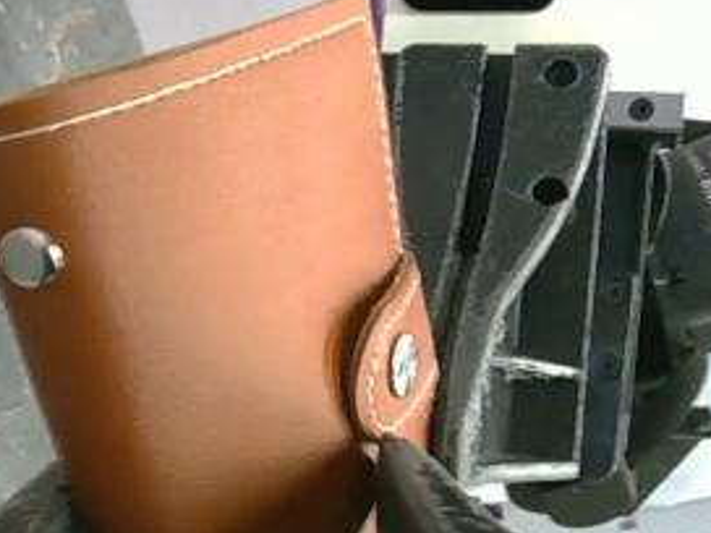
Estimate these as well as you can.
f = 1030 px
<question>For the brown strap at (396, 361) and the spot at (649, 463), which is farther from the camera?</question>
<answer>The spot at (649, 463).</answer>
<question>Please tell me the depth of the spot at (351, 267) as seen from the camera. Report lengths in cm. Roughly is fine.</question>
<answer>13 centimeters.</answer>
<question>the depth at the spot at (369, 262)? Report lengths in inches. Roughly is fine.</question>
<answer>5 inches.</answer>
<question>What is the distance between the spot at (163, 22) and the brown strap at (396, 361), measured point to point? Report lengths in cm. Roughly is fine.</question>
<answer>70 centimeters.</answer>
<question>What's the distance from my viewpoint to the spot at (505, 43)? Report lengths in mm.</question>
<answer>276 millimeters.</answer>
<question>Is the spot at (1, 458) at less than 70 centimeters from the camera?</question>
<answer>Yes.</answer>
